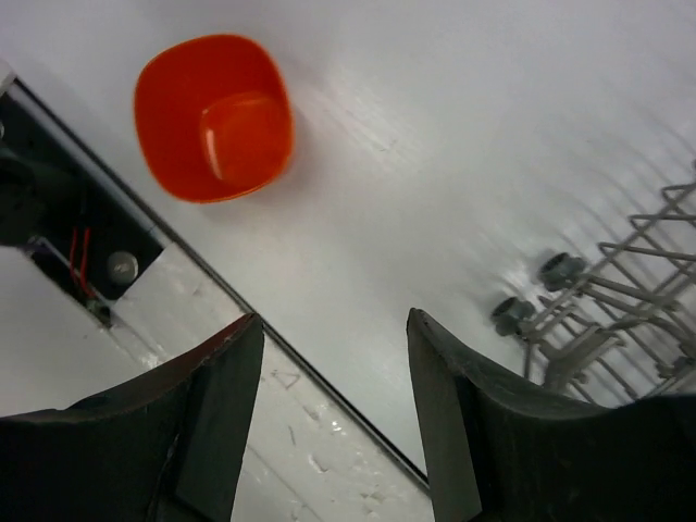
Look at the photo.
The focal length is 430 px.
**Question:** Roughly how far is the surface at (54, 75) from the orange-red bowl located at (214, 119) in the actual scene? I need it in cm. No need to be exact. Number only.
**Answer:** 15

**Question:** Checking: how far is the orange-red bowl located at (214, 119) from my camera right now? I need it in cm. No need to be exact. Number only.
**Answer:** 36

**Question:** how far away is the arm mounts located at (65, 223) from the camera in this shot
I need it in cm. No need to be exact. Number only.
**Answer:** 37

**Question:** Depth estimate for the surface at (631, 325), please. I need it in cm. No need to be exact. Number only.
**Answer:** 22

